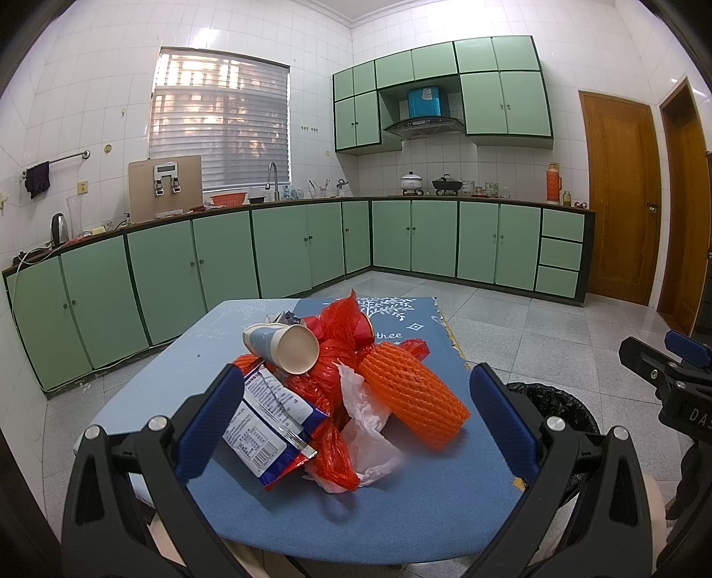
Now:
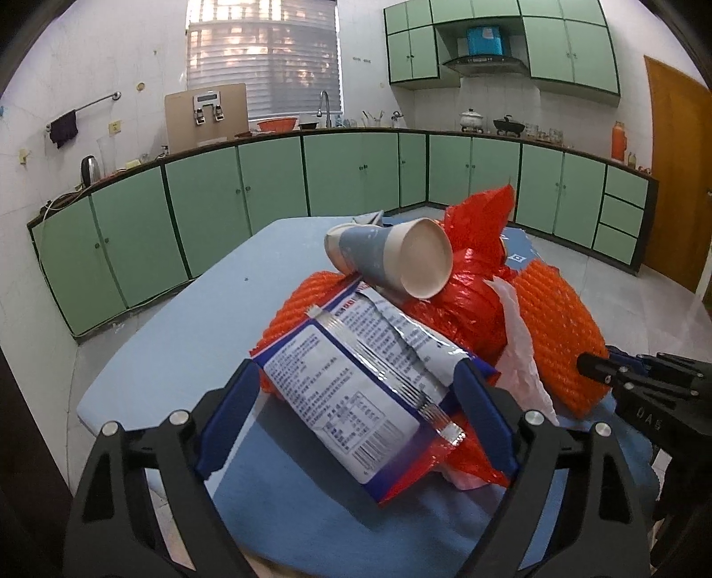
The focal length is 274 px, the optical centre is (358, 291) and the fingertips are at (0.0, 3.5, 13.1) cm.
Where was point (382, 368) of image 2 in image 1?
[266, 414]
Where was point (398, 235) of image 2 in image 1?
[277, 337]
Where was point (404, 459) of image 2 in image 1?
[280, 463]
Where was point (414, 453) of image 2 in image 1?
[285, 461]
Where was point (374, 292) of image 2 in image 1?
[267, 371]
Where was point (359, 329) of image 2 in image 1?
[256, 393]
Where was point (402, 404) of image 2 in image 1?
[277, 434]
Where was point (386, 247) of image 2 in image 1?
[271, 344]
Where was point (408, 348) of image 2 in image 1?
[280, 403]
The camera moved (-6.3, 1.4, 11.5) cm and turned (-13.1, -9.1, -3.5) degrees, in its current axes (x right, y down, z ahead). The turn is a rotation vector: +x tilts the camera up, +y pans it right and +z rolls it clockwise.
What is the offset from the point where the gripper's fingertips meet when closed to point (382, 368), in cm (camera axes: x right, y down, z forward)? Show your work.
Match in image 1: (266, 414)
Lens distortion: too large to triangulate
Depth by eye ≈ 13.6 cm
Right of the camera = (x − centre x) × depth ÷ focal length = (382 − 358) × 13.6 ÷ 274 = 1.2 cm
Down from the camera = (y − centre y) × depth ÷ focal length = (368 − 291) × 13.6 ÷ 274 = 3.8 cm
Offset = (right, down, depth) − fingertips = (1.2, 3.8, 13.6) − (0.0, 3.5, 13.1) = (1.2, 0.3, 0.5) cm
Between the fingers? yes
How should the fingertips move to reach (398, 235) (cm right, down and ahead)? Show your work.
Match in image 1: (277, 337)
Lens distortion: too large to triangulate
Depth by eye ≈ 16.2 cm
Right of the camera = (x − centre x) × depth ÷ focal length = (398 − 358) × 16.2 ÷ 274 = 2.4 cm
Down from the camera = (y − centre y) × depth ÷ focal length = (235 − 291) × 16.2 ÷ 274 = -3.3 cm
Offset = (right, down, depth) − fingertips = (2.4, -3.3, 16.2) − (0.0, 3.5, 13.1) = (2.4, -6.8, 3.1) cm
Between the fingers? no
